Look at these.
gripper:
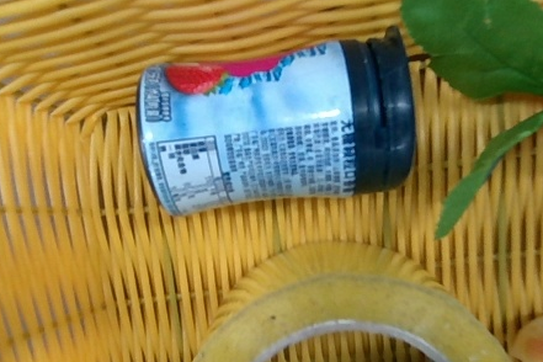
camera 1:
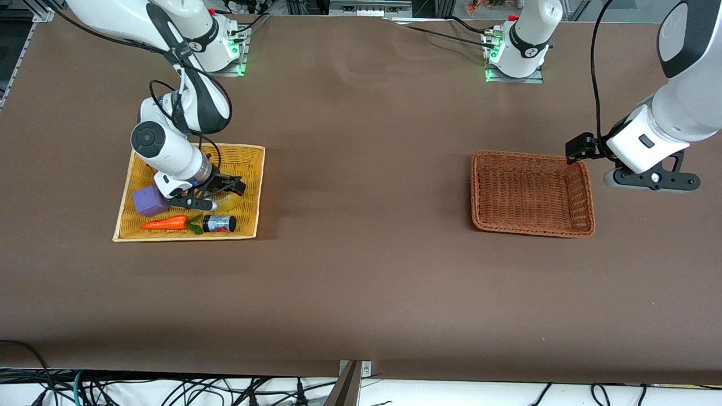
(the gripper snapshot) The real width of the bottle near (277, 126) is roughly 41 mm.
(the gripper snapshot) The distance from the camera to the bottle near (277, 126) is 133 mm.
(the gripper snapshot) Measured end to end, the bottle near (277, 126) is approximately 77 mm.
